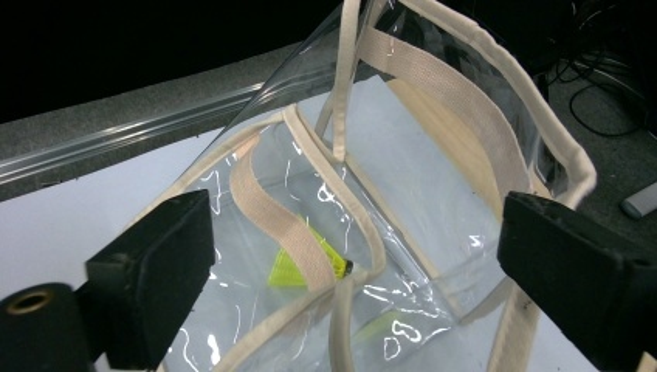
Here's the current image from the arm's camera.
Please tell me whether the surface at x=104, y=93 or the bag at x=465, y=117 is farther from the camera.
the surface at x=104, y=93
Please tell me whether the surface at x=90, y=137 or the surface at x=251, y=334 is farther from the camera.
the surface at x=90, y=137
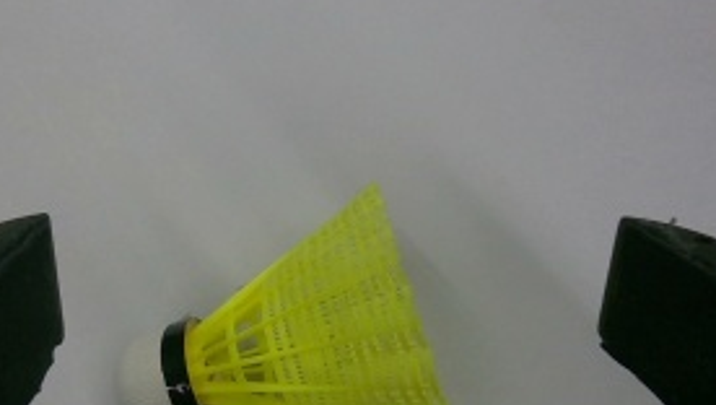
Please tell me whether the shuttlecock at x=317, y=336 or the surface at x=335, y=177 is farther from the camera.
the surface at x=335, y=177
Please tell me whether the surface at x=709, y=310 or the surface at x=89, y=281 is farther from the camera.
the surface at x=89, y=281
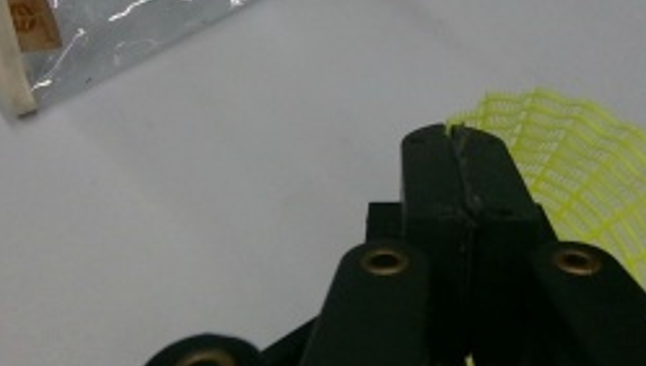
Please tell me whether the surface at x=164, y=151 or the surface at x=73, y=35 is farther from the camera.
the surface at x=73, y=35
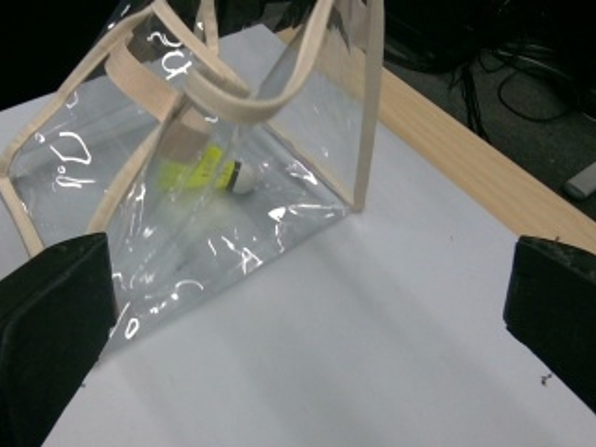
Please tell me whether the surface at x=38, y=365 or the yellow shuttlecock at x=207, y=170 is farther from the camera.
the yellow shuttlecock at x=207, y=170
